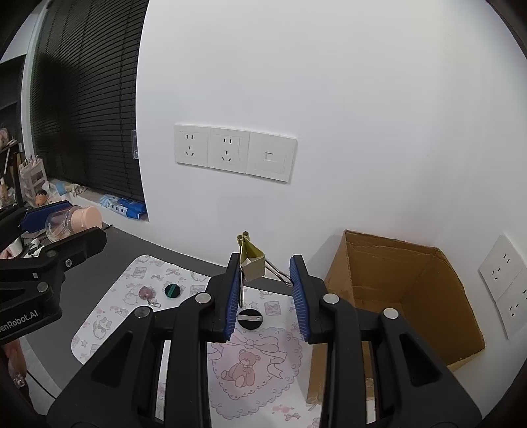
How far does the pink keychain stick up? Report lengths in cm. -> 2.0
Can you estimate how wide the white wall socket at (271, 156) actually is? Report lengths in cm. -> 8.4
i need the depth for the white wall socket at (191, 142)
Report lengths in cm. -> 38.7
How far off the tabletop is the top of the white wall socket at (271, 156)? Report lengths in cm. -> 36.3
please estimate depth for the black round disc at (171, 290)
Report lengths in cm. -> 43.8
